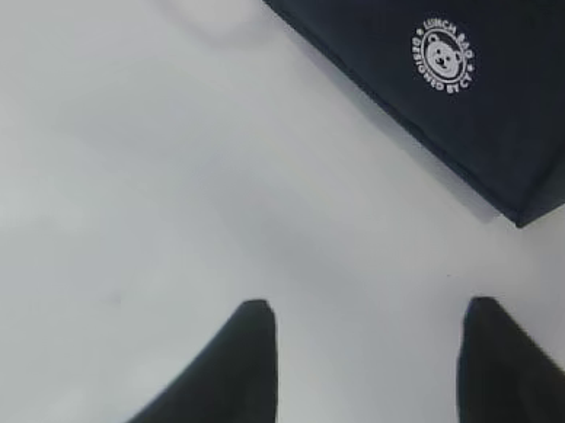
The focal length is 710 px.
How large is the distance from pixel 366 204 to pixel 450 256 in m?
0.05

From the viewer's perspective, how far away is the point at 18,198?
371 mm

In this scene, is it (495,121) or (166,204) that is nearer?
(495,121)

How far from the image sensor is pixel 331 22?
1.061 ft

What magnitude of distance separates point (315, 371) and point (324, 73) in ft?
0.51

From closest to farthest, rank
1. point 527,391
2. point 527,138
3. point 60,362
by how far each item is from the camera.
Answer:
point 527,391 → point 527,138 → point 60,362

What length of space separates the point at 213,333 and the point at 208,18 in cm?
18.0

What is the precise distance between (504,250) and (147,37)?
8.89 inches

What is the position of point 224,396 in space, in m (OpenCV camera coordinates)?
(-0.007, 0.022, 0.089)

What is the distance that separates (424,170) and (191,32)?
0.15m

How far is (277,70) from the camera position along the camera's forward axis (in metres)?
0.38

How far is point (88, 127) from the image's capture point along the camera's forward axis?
1.259 feet

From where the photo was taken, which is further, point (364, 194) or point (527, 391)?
point (364, 194)

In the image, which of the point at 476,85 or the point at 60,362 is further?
the point at 60,362

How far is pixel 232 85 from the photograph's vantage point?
384mm

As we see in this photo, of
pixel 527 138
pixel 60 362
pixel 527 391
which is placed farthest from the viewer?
pixel 60 362

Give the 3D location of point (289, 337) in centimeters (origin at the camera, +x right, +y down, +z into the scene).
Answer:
(0.3, 5.6, 32.4)

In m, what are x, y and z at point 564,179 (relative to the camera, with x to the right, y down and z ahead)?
(0.111, -0.012, 0.273)

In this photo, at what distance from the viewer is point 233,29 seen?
399mm

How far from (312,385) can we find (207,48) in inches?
7.54

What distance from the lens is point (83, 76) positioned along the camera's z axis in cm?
39.8

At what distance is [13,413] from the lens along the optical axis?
0.33m

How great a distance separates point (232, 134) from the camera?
371 millimetres
